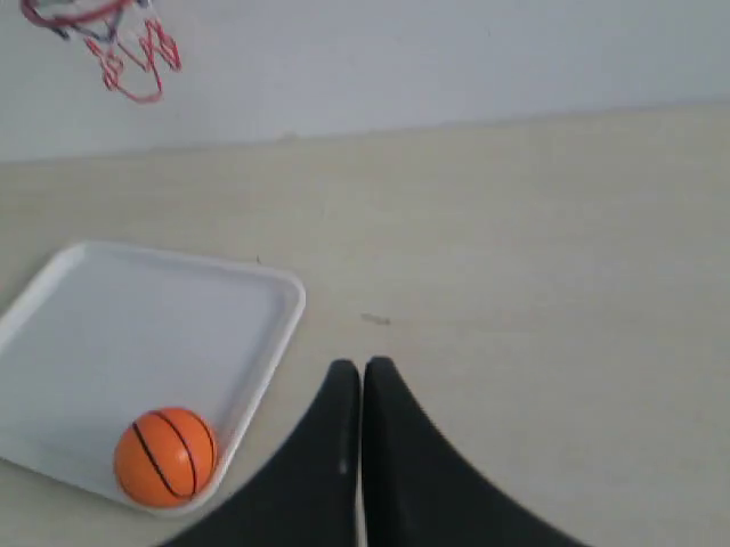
Q: If the gripper swept sideways toward the orange ball, which of its sides, right or left, would the gripper reach last, as seen from the camera?
A: Left
Q: After mirroring the image top-to-bottom, is the white tray at pixel x=104, y=331 on the left or right side?
A: Left
Q: If you stood in front of the camera, facing it, which way, left or right, would you turn your head to look straight at the white tray at pixel x=104, y=331?
A: Right
